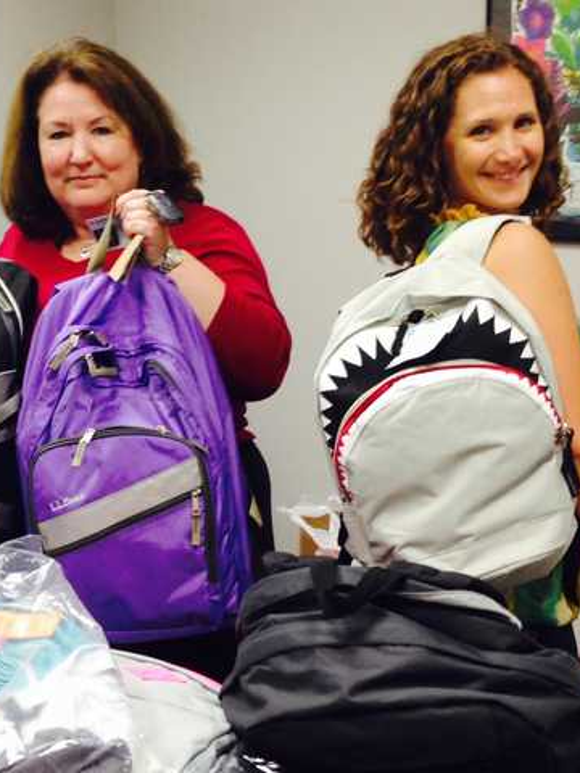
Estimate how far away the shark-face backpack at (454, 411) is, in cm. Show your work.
Endpoints: (454, 229), (525, 583)
True span ≈ 36.2 cm
Span in pixels = √((525 − 454)² + (583 − 229)²) = 361 px
Focal length ≈ 990 px
Depth = focal length × true span / span in pixels = 990 × 36.2 / 361 = 99.3 cm
